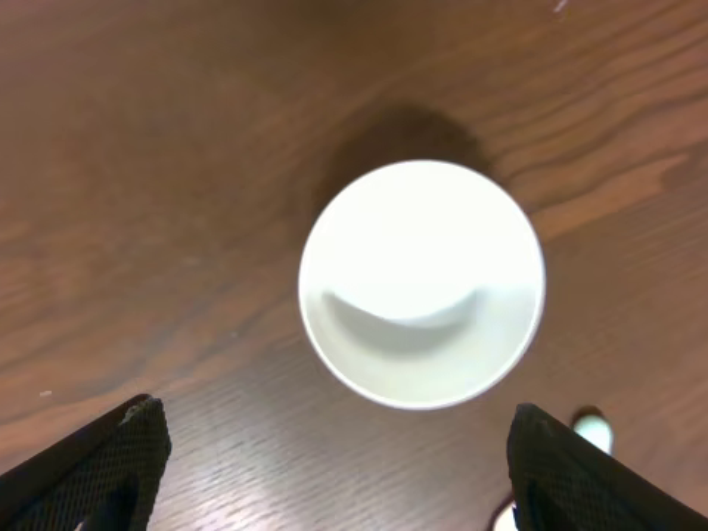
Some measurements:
The distance from the camera to pixel x=335, y=95 is 27.3 cm.
Between pixel x=335, y=95 and pixel x=223, y=382, the distance is 17.8 cm.
The image puts pixel x=663, y=92 at a depth of 29.4 cm.
The direct distance between pixel x=322, y=28 and pixel x=670, y=304 works out to 26.6 cm.
In the real scene, pixel x=396, y=493 and pixel x=663, y=92 are separated by 29.0 cm, point to point.
Seen from the camera, pixel x=322, y=28 lies at a depth of 27.1 cm.
The estimated depth of pixel x=396, y=493 from the camera is 28.8 cm.
